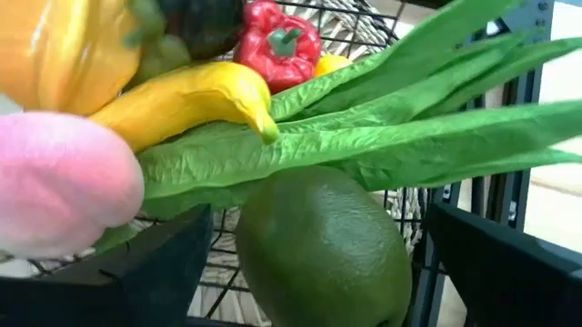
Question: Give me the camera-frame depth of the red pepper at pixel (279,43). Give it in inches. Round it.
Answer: approximately 8 inches

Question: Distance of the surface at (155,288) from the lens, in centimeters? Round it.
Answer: approximately 7 centimeters

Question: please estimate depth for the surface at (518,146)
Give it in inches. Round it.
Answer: approximately 6 inches

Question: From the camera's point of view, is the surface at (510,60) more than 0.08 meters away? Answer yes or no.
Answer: yes

